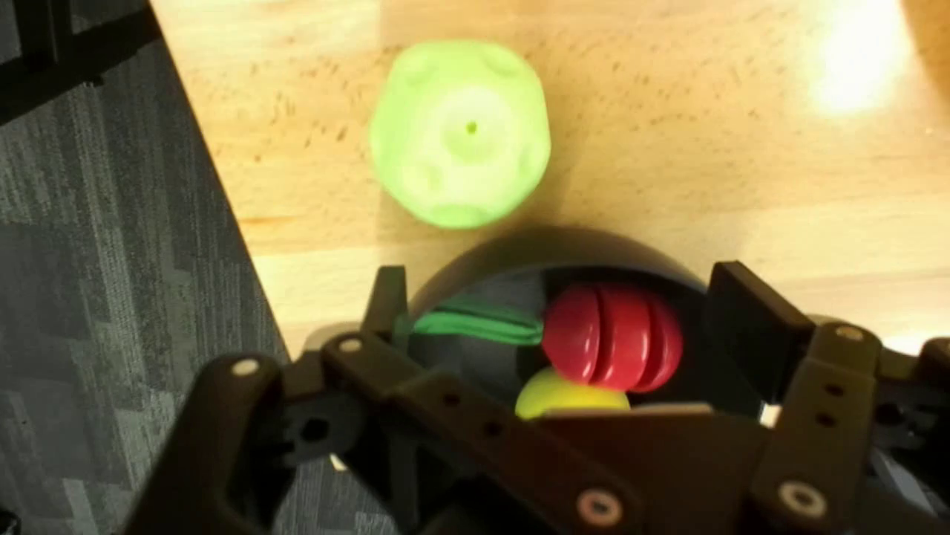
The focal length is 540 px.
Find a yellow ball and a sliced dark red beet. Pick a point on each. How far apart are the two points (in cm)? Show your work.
Yellow ball: at (549, 392), depth ~ 25.2 cm
Sliced dark red beet: at (572, 316), depth ~ 23.4 cm
Offset in the image plane ~ 3.7 cm
Depth offset = 25.2 - 23.4 = 1.8 cm
Total distance = sqrt(offset in the image plane**2 + depth offset**2) = sqrt(3.7**2 + 1.8**2) = 4.1 cm
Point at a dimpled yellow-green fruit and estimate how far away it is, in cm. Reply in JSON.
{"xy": [460, 136], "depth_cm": 17.6}
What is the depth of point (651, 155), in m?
0.225
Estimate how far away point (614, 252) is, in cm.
21.7
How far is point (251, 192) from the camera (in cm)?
22.9
